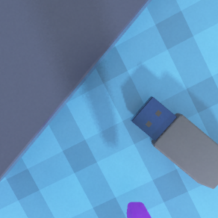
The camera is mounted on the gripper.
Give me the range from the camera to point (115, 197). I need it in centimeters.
Somewhere near 14.0 cm.
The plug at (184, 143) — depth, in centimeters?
The depth is 13.1 cm.
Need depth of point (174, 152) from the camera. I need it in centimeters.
The camera is 13.1 cm from point (174, 152).
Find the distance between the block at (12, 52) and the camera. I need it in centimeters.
That's 10.6 cm.
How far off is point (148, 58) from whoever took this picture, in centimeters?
Around 13.6 cm.
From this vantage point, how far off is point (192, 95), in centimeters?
Close to 13.8 cm.
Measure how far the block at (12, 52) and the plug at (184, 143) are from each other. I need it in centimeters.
Straight line: 7.0 cm.
